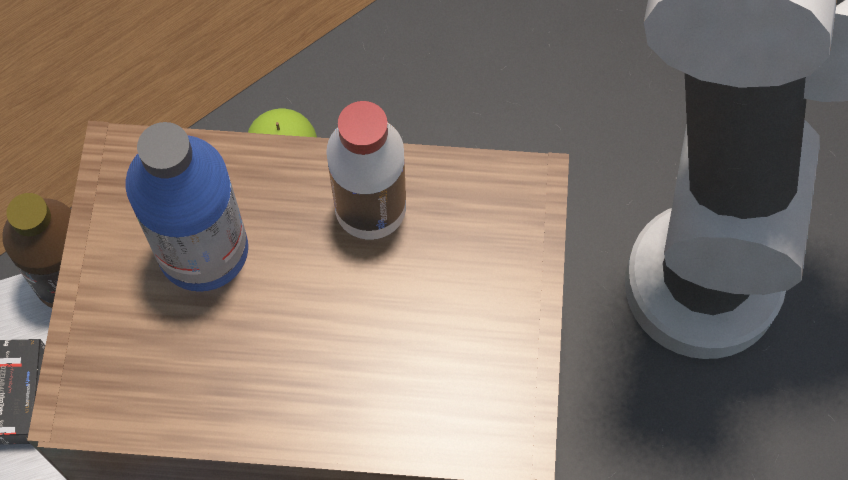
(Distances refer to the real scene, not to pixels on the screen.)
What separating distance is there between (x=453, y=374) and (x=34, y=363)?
38.7 cm

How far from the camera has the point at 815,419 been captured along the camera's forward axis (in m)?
1.15

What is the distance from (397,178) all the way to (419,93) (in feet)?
1.21

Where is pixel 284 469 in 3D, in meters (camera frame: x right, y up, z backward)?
(-0.089, -0.147, -0.925)

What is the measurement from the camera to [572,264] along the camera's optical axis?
1206 mm

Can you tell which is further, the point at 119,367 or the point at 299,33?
the point at 299,33

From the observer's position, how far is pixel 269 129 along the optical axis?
1195mm

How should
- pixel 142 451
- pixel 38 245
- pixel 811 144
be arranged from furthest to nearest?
pixel 38 245
pixel 811 144
pixel 142 451

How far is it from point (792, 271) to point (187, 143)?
1.425 feet

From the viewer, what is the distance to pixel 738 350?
116.5 cm

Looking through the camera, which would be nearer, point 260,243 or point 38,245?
point 260,243

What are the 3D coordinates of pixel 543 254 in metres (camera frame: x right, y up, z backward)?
(0.080, -0.010, -0.971)

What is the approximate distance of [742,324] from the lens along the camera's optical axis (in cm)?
114.8

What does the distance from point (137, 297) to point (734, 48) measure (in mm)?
429

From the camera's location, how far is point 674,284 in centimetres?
114.1

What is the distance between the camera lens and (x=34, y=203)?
1.08 m

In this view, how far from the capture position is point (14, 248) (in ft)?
3.60
